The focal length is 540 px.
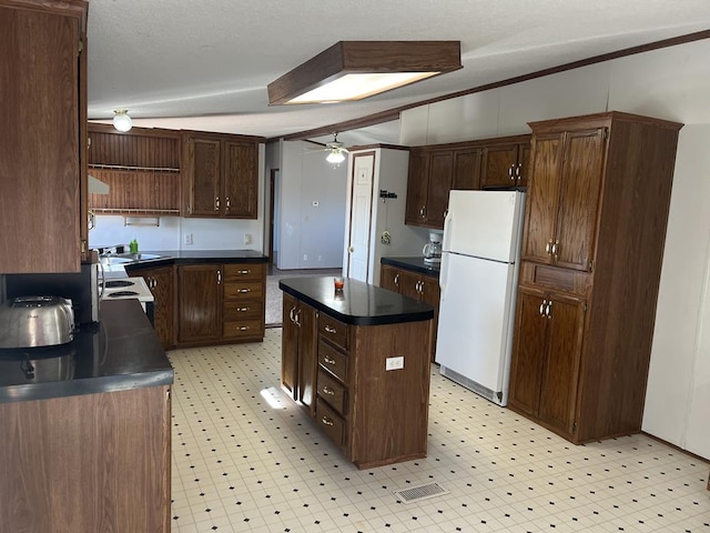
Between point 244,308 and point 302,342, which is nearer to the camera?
point 302,342

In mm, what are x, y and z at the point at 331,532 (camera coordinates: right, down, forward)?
(-111, 1240, 2500)

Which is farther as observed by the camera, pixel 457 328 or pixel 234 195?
pixel 234 195

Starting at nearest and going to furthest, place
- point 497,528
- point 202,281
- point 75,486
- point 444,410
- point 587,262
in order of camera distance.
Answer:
point 75,486
point 497,528
point 587,262
point 444,410
point 202,281

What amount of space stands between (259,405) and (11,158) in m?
2.59

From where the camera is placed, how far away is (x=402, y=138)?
630 cm

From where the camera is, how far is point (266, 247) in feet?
36.3

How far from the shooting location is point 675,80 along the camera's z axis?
11.4 ft

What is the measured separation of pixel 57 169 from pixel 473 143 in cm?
378

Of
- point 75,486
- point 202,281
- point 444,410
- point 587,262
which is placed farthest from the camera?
point 202,281

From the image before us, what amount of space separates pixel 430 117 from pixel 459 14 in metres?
3.38

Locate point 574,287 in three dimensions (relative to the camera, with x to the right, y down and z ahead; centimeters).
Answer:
(142, 13, 348)

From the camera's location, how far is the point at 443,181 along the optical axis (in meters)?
5.27

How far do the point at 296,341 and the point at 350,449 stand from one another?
0.96 m

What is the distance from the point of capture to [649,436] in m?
3.70

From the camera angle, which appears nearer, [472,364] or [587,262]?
[587,262]

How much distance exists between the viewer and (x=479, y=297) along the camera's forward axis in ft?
13.7

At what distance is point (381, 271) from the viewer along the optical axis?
5711 millimetres

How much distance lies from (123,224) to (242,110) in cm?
165

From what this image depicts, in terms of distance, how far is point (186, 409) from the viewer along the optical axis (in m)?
3.80

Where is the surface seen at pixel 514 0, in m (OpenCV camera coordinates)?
(0.70, -1.17, 2.37)

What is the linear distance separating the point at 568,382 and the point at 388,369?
1333mm

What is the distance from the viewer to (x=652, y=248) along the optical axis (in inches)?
139
